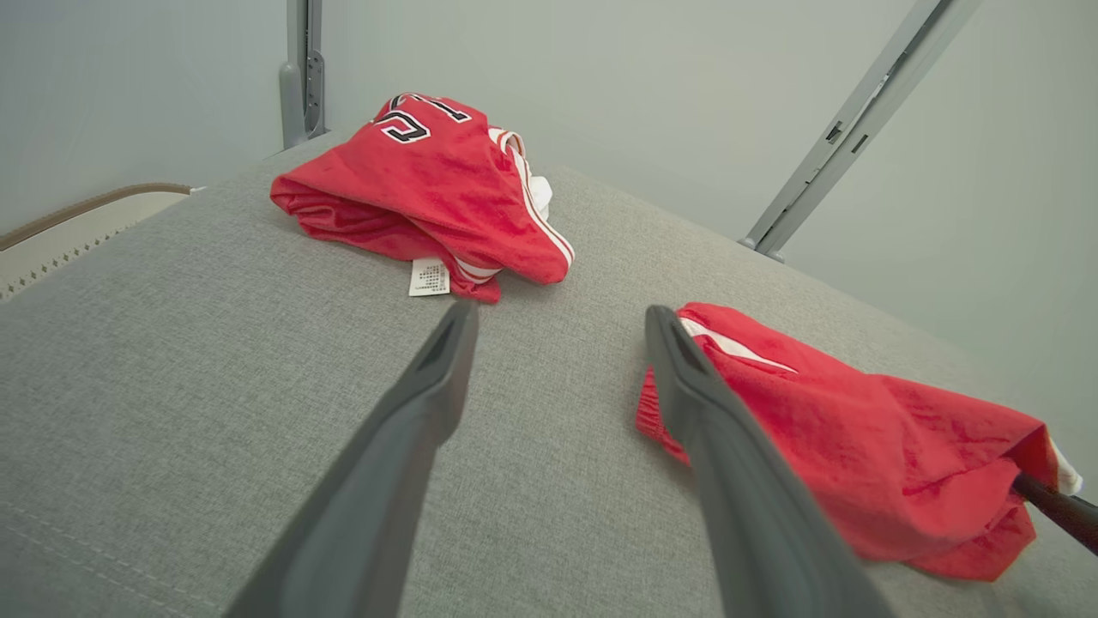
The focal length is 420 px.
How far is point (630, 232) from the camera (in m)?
0.420
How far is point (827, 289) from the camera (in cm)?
51.0
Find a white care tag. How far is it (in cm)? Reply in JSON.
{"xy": [429, 284], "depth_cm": 27.2}
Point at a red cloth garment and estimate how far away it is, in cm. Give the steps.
Position in the image: (413, 194)
Opposite edges: (332, 149), (566, 240)
Apparent size = sqrt((566 - 332)**2 + (240 - 149)**2) = 251 px
Real size ~ 16.5 cm
Depth = focal length * real size / apparent size = 420 * 16.5 / 251 = 27.6 cm
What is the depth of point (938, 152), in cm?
71.1
